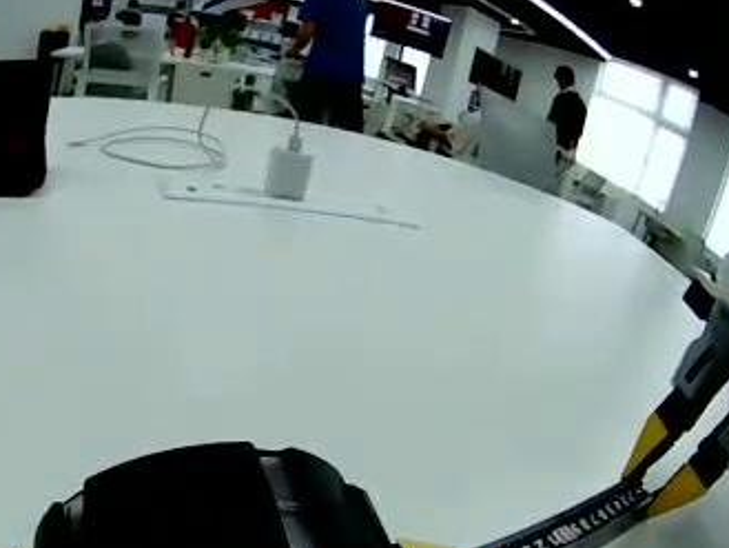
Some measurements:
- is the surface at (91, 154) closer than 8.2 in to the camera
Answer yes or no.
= No
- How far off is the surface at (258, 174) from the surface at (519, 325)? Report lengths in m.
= 0.350
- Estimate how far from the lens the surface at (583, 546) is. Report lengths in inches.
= 7.5
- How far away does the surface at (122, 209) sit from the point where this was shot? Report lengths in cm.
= 36.3
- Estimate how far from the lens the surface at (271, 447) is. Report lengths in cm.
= 19.5
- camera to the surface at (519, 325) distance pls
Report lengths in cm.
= 41.2
